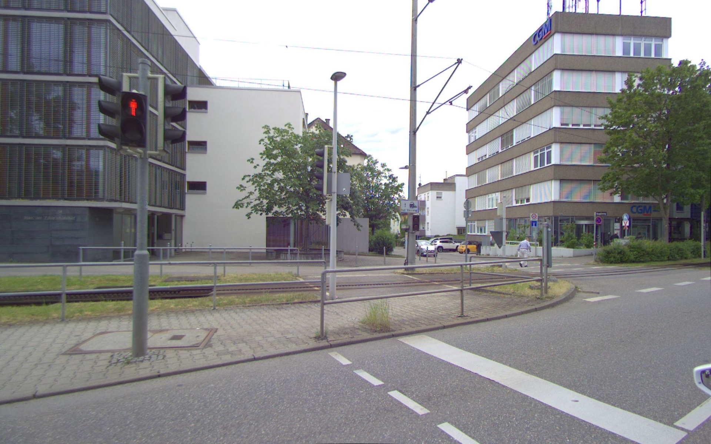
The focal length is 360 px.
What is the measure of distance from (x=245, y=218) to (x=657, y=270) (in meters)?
22.9

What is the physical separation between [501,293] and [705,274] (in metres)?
10.8

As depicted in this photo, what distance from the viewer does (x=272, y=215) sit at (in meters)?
25.8

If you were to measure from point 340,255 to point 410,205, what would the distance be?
7.56 meters

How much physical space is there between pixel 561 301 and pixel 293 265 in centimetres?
1049

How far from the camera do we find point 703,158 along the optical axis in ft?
87.8

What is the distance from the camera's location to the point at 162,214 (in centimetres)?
2111

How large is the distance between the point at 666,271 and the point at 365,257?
1345cm

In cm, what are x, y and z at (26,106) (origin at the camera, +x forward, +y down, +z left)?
(1597, -500, 1451)

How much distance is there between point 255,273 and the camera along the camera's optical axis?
11.9 metres

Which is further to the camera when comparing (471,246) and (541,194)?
(471,246)

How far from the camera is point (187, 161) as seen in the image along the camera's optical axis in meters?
25.1

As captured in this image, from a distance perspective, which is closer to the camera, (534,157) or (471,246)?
(534,157)

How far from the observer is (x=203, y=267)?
45.4ft

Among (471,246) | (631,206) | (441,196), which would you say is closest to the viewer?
(631,206)

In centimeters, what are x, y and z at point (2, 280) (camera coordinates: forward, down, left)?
(976, 143, 953)

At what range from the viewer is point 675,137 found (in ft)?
83.2

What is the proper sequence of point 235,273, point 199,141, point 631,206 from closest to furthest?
1. point 235,273
2. point 199,141
3. point 631,206

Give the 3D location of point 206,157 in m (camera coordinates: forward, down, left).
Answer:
(25.18, -4.43, 10.45)

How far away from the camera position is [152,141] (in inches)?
170

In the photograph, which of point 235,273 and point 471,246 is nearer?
point 235,273

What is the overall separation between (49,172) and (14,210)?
2157 millimetres

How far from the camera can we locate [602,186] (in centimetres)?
2874
